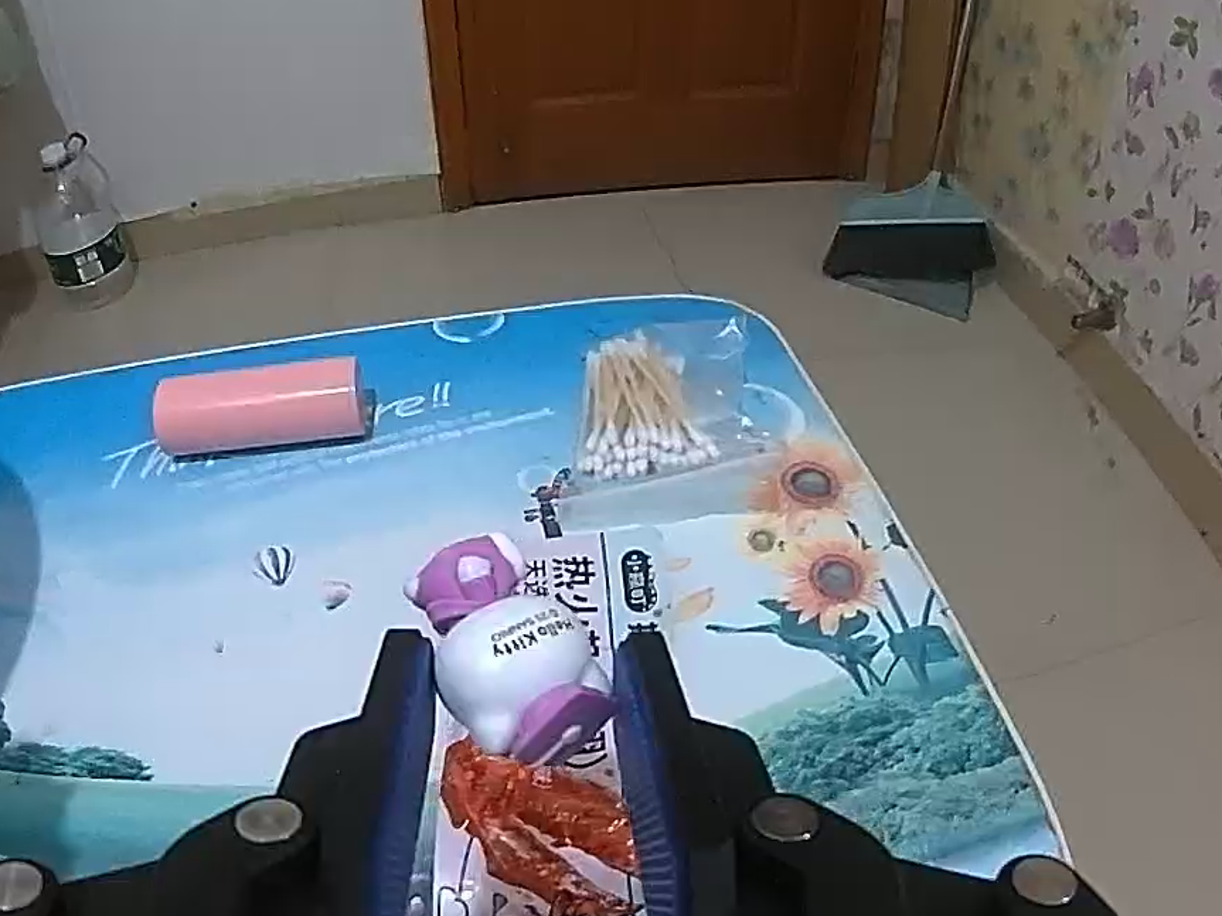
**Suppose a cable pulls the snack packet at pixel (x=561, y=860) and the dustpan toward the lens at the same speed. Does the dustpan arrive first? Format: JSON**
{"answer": "no"}

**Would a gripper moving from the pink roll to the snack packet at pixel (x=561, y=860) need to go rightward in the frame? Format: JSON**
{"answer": "yes"}

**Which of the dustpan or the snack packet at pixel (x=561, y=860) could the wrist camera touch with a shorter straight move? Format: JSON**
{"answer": "the snack packet"}

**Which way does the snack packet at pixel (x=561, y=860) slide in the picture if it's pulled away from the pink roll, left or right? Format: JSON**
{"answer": "right"}

